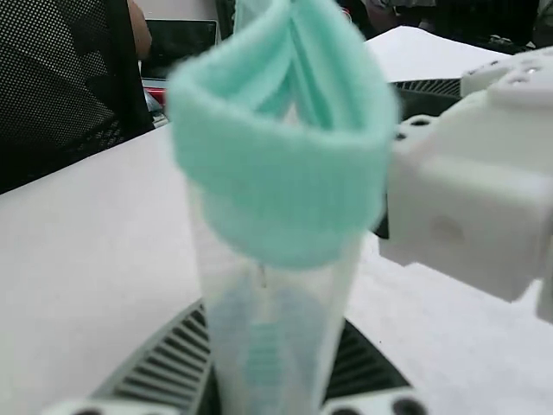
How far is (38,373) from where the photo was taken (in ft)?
0.786

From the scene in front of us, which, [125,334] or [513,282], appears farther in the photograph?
[125,334]

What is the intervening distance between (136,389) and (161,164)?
0.295 meters

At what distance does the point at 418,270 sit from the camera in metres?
0.268

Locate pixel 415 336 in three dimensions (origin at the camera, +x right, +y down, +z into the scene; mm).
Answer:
(84, 77, 238)

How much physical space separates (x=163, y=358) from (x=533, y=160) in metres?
0.109

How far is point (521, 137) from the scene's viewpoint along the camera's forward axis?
0.309ft

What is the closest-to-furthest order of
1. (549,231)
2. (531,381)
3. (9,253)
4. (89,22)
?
(549,231) → (531,381) → (9,253) → (89,22)

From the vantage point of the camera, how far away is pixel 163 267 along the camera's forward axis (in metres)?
0.287

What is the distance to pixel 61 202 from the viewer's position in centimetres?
35.1

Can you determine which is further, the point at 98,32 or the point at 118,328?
the point at 98,32

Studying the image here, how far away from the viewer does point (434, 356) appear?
230mm

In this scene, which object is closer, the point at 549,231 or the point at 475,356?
the point at 549,231

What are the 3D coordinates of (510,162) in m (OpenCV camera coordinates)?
(0.055, -0.011, 0.092)

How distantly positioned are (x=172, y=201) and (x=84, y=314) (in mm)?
112

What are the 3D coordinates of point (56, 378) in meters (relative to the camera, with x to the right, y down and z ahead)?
(-0.133, 0.102, 0.236)

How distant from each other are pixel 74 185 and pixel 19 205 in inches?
1.95

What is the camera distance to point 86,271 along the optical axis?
0.292 m

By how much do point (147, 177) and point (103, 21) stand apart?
271 mm

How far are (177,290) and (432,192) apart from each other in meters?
0.214

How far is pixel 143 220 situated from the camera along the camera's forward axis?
0.323 m

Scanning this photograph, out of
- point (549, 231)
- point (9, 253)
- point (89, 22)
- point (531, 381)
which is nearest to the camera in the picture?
point (549, 231)

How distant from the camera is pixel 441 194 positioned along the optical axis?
95 mm
